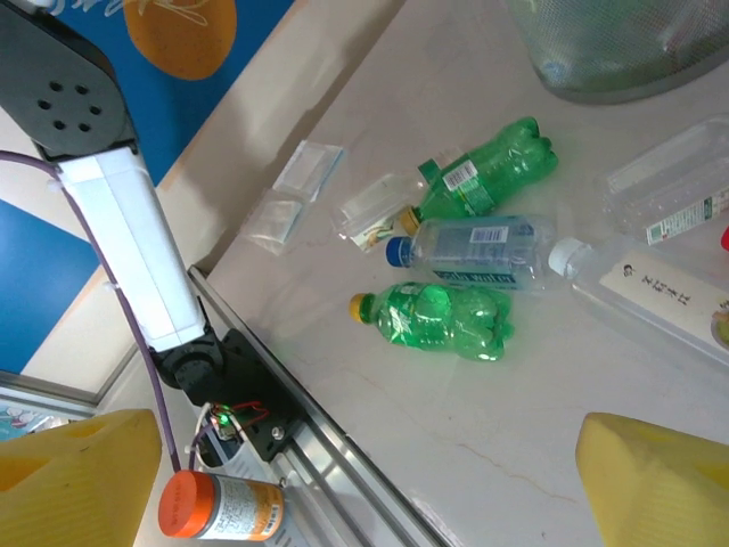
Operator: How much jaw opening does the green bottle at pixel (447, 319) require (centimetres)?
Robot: 5.9 centimetres
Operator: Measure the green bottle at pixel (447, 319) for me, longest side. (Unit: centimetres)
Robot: 16.0 centimetres
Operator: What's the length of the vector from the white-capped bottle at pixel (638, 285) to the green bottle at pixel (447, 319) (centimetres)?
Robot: 14.2 centimetres
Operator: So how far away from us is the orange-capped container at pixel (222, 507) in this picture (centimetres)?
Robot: 38.3 centimetres
